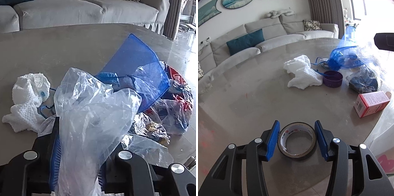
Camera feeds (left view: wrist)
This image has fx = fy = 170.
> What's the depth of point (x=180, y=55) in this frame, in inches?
22.9 inches
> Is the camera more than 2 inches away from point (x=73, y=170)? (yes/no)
yes
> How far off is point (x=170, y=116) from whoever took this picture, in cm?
26.9 centimeters
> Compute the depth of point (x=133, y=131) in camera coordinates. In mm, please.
220 millimeters
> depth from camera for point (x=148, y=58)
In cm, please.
24.8 centimeters
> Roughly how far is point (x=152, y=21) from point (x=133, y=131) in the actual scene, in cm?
186.4 centimeters
